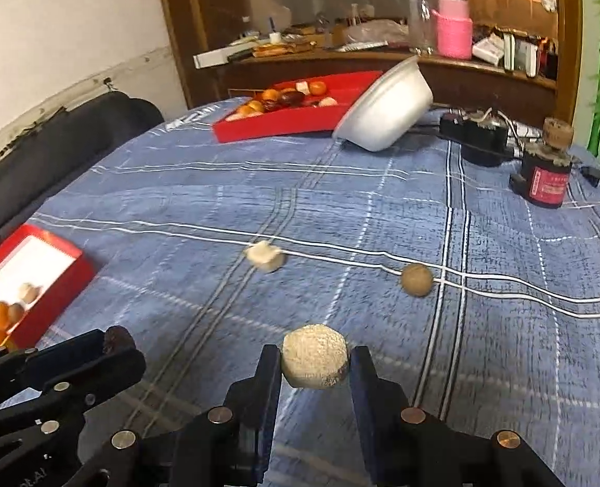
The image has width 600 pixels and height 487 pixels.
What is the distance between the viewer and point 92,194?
44.0cm

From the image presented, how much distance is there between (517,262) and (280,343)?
185 mm

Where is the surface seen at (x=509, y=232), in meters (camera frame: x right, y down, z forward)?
(0.174, -0.014, 0.226)

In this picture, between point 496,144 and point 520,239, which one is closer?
point 520,239

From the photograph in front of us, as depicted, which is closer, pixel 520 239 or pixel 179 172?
pixel 520 239

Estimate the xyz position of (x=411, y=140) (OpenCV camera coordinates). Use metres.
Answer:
(0.149, -0.143, 0.401)

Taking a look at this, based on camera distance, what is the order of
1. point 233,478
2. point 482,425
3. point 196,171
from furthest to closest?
point 196,171 → point 482,425 → point 233,478

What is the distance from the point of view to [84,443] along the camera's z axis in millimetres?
139

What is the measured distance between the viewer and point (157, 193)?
1.236 feet

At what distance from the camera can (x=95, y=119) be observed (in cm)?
108.1

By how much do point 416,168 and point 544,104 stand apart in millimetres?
450

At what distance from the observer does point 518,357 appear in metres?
0.146

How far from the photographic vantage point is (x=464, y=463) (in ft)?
0.176

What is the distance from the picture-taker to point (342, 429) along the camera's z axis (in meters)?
0.138

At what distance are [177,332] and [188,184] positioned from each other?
234mm

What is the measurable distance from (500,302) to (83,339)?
25.1 cm

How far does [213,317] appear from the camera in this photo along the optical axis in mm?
211

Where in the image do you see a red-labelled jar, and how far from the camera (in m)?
(547, 178), 0.240 m
